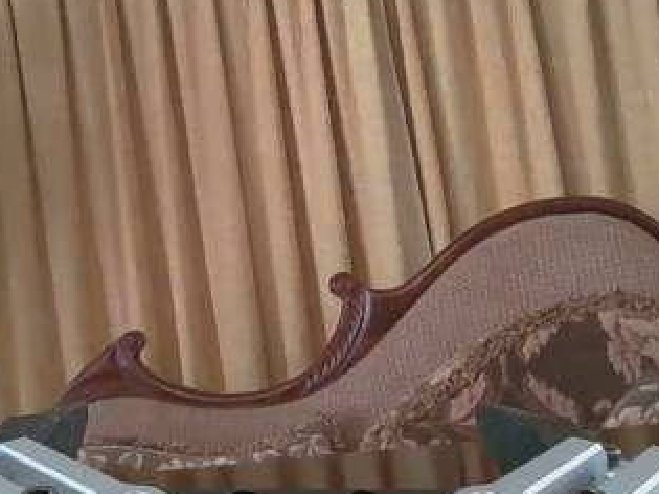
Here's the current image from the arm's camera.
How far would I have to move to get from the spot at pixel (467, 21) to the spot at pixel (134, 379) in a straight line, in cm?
148.1

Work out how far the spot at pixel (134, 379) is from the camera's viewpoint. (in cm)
205.6

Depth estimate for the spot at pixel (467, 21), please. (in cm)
257.9

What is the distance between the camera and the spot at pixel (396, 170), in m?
2.511

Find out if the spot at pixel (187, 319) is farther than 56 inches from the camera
yes

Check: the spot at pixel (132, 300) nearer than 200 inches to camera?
yes

